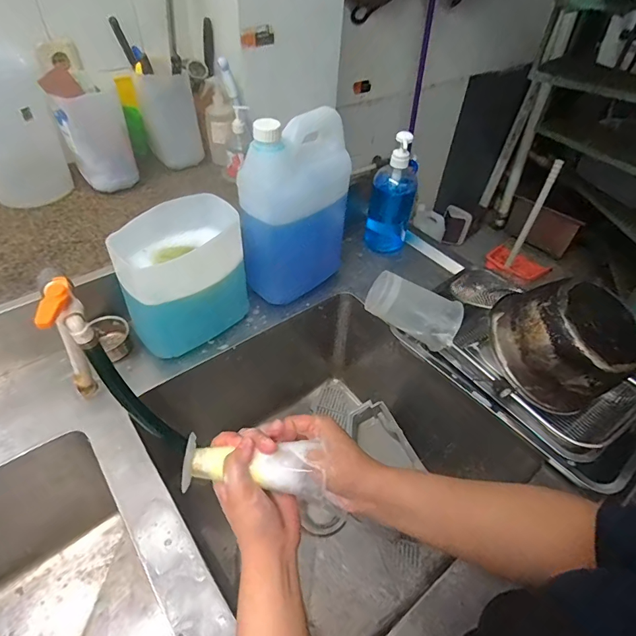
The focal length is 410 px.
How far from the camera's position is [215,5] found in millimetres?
917

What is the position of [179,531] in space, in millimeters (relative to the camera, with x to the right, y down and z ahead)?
(-172, 265, 512)

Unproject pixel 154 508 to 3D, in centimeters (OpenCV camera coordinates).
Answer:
(-21.0, 24.4, 52.9)

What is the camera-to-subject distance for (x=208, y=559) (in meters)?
0.49

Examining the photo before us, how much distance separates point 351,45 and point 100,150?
87.7 centimetres

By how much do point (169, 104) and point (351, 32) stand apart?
26.61 inches

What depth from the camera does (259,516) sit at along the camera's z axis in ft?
1.14

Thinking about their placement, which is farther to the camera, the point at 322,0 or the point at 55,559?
the point at 322,0

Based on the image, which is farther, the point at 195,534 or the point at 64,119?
the point at 64,119

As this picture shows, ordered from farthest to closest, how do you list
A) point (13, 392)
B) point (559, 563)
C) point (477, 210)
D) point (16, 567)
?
point (477, 210), point (16, 567), point (13, 392), point (559, 563)

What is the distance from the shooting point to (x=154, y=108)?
0.97m

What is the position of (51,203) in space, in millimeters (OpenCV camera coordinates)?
(-632, -271, 977)

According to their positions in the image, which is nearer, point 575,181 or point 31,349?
point 31,349

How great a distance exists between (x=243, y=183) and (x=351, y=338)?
0.40 metres

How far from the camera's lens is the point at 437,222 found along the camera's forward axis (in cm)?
212.0

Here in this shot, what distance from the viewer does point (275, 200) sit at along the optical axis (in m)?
0.62

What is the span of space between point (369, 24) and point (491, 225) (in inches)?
61.72

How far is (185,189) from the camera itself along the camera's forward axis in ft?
3.29

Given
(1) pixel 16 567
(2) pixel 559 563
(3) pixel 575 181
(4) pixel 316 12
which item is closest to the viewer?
(2) pixel 559 563

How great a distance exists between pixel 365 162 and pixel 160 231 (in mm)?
1305

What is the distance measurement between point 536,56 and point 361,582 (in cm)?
190.2

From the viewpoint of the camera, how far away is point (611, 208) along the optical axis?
2063mm

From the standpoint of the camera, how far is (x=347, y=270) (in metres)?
0.87
